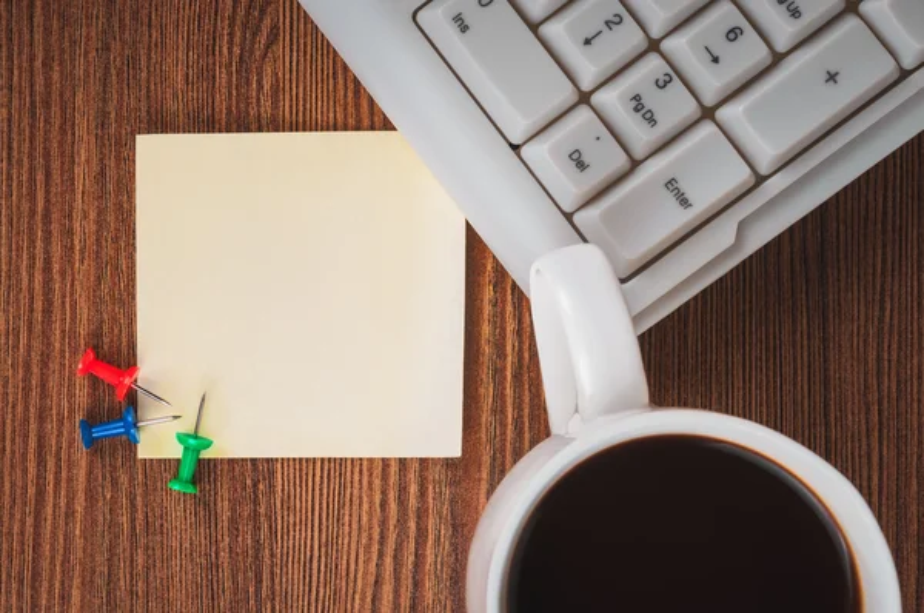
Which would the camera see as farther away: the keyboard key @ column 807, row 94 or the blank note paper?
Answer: The blank note paper is the farther one.
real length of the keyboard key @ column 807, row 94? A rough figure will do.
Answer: Approximately 0.04m.
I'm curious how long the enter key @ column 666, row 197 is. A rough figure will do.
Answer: I'd say 0.03m.
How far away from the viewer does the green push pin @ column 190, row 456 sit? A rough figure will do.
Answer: Around 0.30m.
